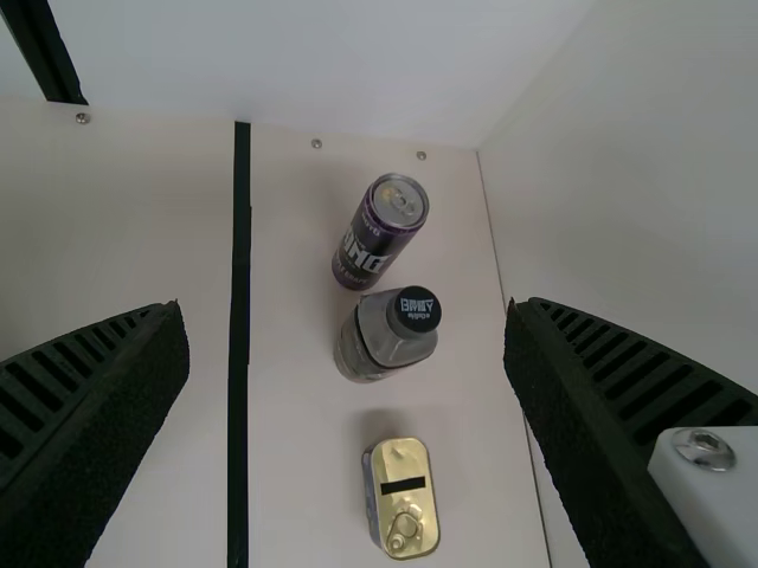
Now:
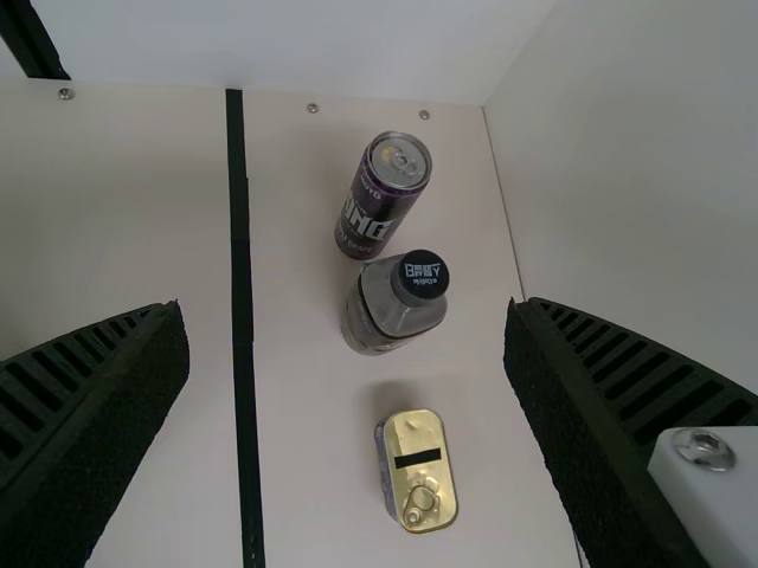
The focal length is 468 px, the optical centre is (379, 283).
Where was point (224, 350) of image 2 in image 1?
[220, 372]
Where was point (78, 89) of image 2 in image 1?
[95, 114]
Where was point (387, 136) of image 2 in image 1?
[388, 178]
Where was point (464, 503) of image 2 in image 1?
[446, 532]
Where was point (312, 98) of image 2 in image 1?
[316, 134]
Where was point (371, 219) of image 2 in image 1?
[369, 253]
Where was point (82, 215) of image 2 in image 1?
[90, 234]
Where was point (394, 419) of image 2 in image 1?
[382, 446]
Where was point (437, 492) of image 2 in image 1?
[420, 520]
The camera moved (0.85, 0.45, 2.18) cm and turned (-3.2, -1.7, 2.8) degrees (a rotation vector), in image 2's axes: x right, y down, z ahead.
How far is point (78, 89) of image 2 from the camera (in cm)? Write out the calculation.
Same point in image 1: (95, 114)
Lens distortion: small
Without the rotation = (95, 114) rotated by (3.2, 1.7, -2.8) degrees = (99, 101)
Shift in x = 99 - 78 = 21 px
Pixels from centre = 99 - 379 = -280 px
Depth = (focal length * move right - pixels from centre * move ahead) / shift = (468 * 0.85 - (-280) * 2.18) / 21 = (397.8 - (-610.4)) / 21 = 1008.2 / 21 = 48.0 cm
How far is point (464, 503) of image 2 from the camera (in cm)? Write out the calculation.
Same point in image 1: (446, 532)
Lens distortion: small
Without the rotation = (446, 532) rotated by (3.2, 1.7, -2.8) degrees = (469, 497)
Shift in y = 497 - 503 = -6 px, too small to triangulate
Estimated depth ~ 44.8 cm
